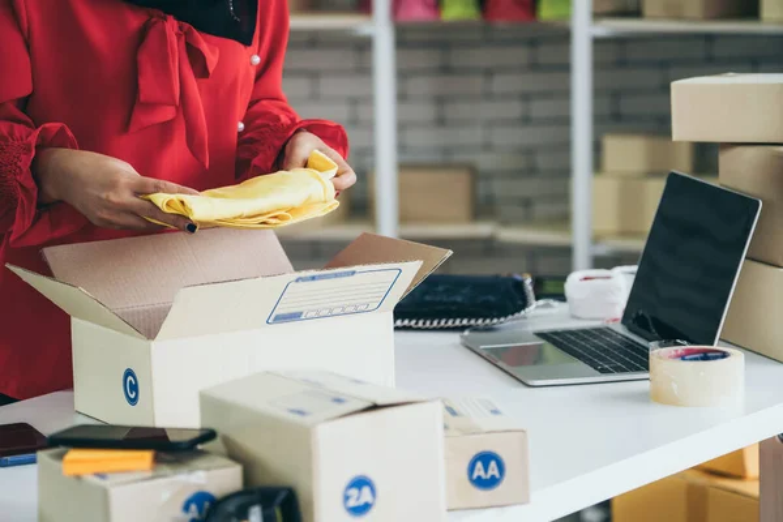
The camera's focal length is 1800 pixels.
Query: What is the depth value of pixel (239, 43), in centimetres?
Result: 219.6 centimetres.
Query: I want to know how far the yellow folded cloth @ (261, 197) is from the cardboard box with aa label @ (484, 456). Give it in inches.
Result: 15.5 inches.
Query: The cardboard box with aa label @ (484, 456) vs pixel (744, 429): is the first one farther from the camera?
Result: No.
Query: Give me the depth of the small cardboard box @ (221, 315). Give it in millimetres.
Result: 1725 millimetres.
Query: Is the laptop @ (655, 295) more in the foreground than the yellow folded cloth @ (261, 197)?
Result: No.
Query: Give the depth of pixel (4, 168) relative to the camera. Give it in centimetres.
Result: 194.1 centimetres.
